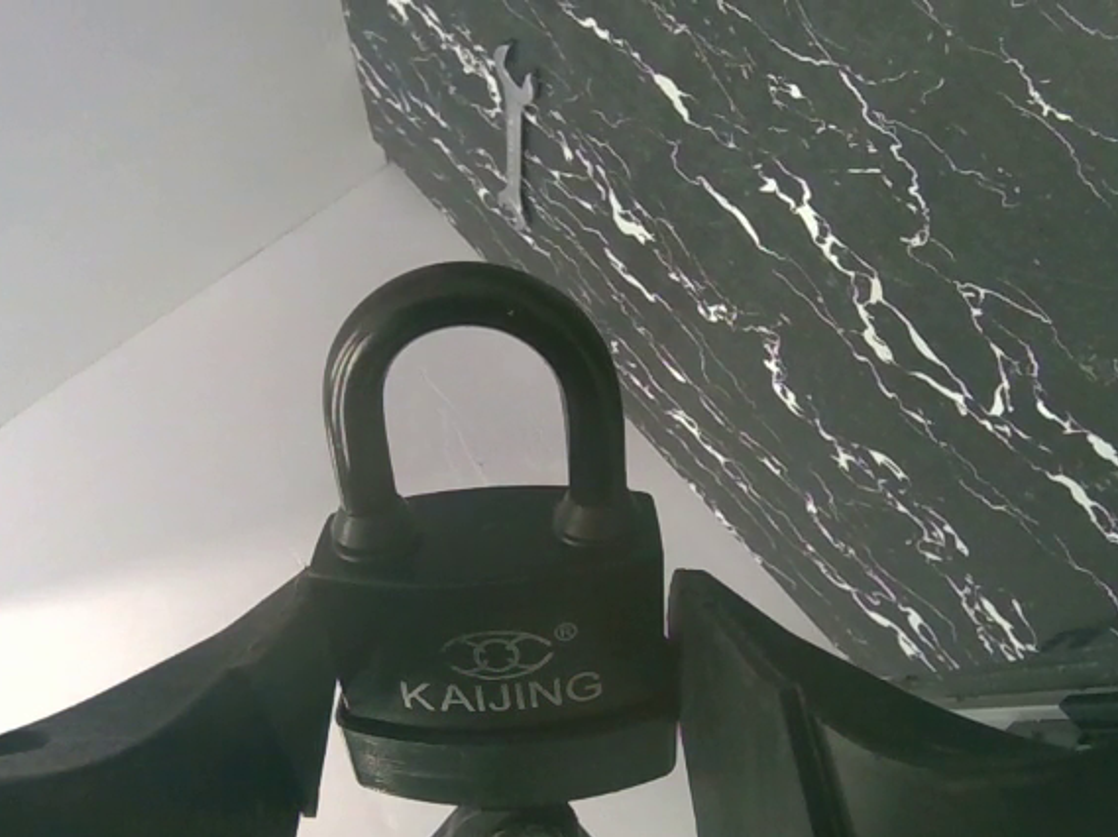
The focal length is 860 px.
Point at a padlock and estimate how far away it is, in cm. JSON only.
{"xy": [482, 588], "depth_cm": 13.3}
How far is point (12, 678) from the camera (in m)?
0.77
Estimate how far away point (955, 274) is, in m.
0.35
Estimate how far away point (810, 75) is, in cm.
34.3
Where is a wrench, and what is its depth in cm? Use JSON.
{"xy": [517, 93], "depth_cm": 54.8}
